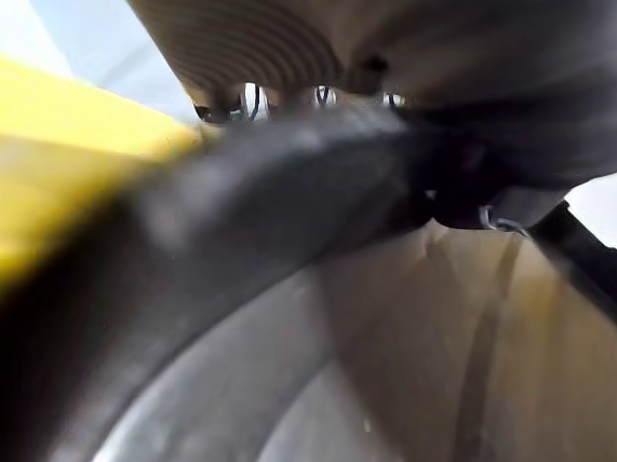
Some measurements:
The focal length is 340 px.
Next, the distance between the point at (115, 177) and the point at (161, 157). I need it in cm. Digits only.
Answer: 1.4
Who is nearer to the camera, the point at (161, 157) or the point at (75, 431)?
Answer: point at (75, 431)
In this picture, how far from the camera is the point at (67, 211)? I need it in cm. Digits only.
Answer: 8.7
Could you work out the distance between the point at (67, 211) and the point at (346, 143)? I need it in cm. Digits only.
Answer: 7.3
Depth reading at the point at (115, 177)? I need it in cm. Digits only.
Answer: 9.4
